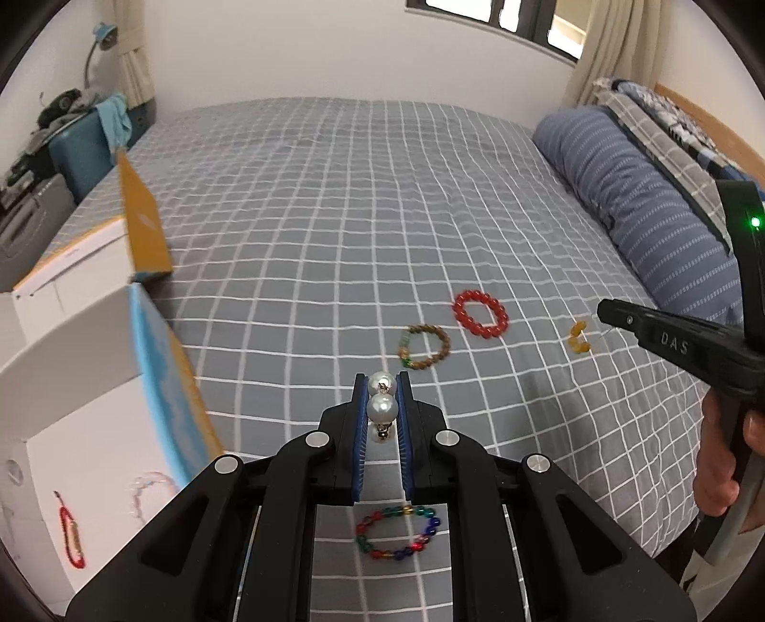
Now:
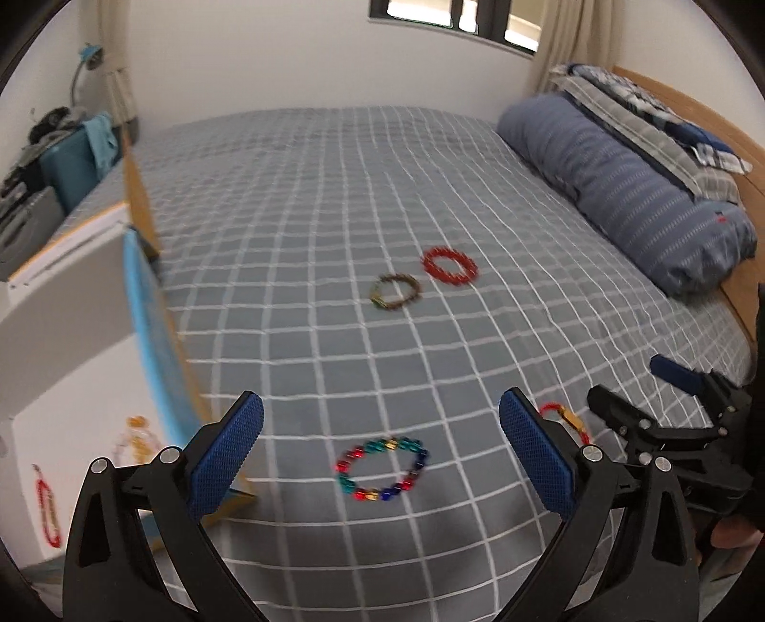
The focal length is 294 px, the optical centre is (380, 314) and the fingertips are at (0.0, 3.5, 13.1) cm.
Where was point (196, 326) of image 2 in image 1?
[213, 372]
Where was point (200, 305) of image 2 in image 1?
[217, 346]
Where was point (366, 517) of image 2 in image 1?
[379, 574]
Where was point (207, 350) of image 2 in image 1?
[226, 402]
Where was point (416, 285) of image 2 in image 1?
[446, 340]
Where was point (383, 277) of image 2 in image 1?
[413, 328]
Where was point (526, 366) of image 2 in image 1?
[543, 434]
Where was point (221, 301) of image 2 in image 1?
[239, 342]
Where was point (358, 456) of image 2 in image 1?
[376, 520]
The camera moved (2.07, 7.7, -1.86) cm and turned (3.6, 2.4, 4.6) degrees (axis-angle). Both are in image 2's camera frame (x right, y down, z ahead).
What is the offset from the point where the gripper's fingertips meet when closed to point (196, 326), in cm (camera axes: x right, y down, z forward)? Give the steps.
In image 1: (213, 372)
Lens distortion: too large to triangulate
Estimated depth: about 27.3 cm
Right of the camera: about -19.8 cm
Down from the camera: about 1.3 cm
From the fingertips = (right, down, depth) - fingertips = (-19.8, 1.3, 27.3) - (0.0, 3.5, 13.1) = (-19.8, -2.2, 14.2) cm
Between the fingers? no
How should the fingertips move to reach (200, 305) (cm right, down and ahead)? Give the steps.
In image 1: (217, 346)
Lens distortion: too large to triangulate
Estimated depth: about 29.2 cm
Right of the camera: about -20.7 cm
Down from the camera: about -1.0 cm
From the fingertips = (right, down, depth) - fingertips = (-20.7, -1.0, 29.2) - (0.0, 3.5, 13.1) = (-20.7, -4.5, 16.1) cm
Between the fingers? no
